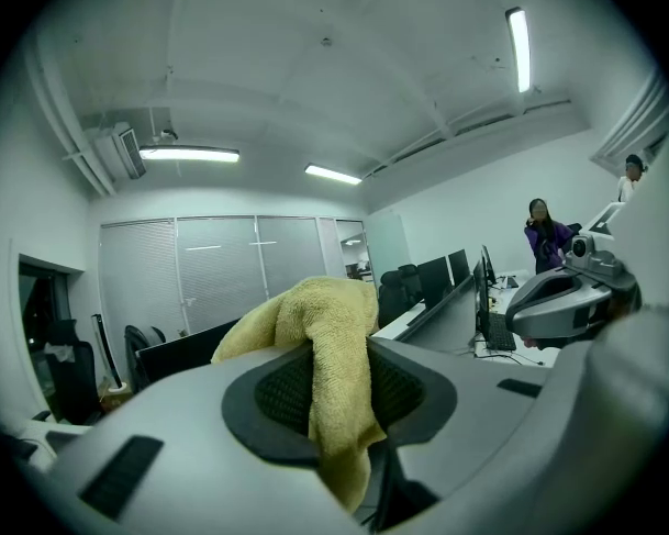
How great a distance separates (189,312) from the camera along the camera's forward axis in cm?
171.1

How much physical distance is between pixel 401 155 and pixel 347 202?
1.747 m

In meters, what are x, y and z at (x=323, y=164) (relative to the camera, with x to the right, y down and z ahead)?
(-0.242, -2.322, 3.324)

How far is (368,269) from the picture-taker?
3944mm

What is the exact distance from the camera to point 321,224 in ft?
10.596

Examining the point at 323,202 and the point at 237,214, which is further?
the point at 323,202

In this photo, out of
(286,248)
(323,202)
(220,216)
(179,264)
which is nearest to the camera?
(179,264)

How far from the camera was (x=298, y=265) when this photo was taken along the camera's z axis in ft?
9.209

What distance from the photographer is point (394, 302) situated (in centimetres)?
175.1

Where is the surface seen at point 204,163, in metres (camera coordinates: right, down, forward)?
(-2.045, -1.625, 1.911)

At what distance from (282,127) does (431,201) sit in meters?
3.113

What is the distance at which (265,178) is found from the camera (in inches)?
100.52

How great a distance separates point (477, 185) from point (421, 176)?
46.55 inches

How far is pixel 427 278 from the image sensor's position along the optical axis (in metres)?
0.999

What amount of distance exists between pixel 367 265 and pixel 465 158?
10.248 ft

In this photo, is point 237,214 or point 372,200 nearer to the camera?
point 237,214

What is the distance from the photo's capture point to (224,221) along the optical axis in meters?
2.118
